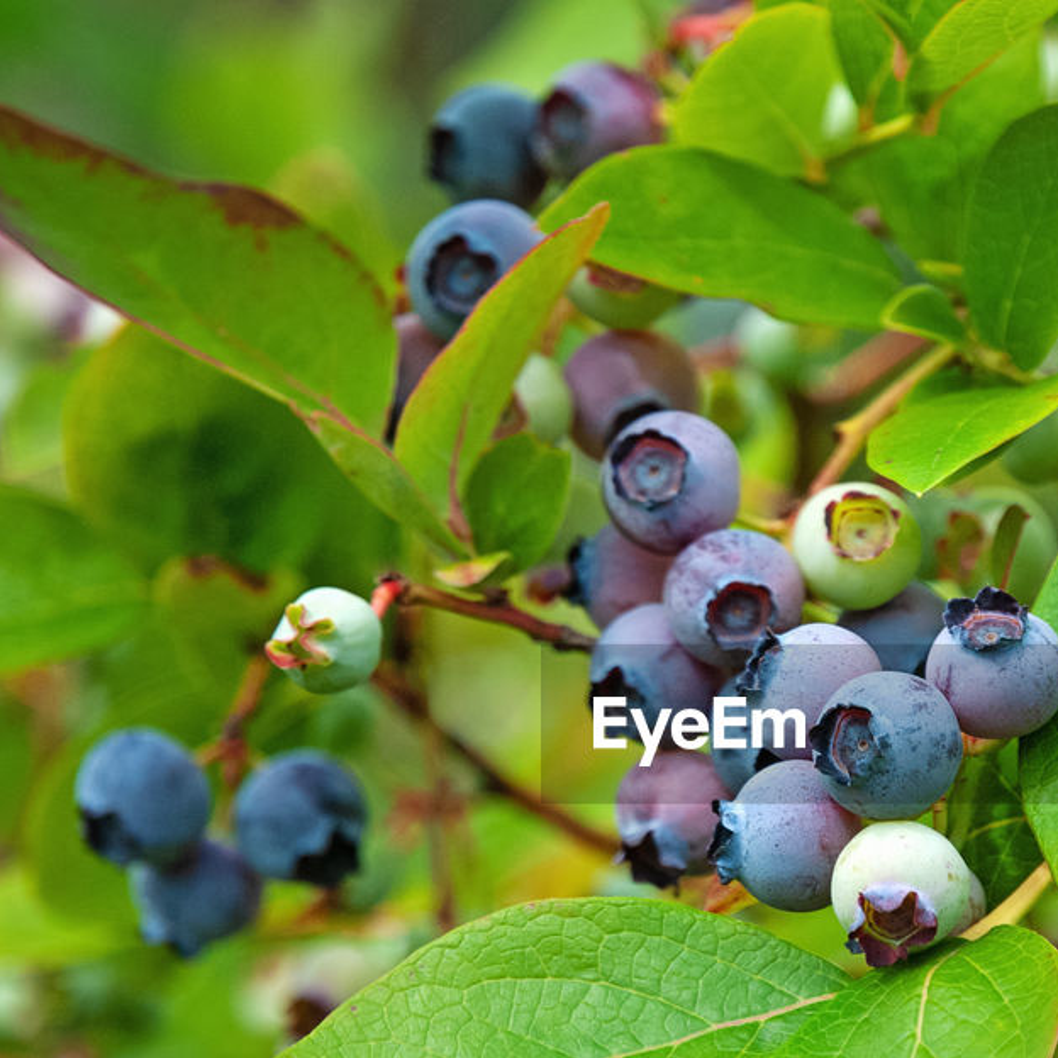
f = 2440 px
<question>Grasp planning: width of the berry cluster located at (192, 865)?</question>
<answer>3.1cm</answer>
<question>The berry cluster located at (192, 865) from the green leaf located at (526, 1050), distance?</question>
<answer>9.3cm</answer>
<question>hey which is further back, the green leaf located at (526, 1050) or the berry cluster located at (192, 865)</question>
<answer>The berry cluster</answer>
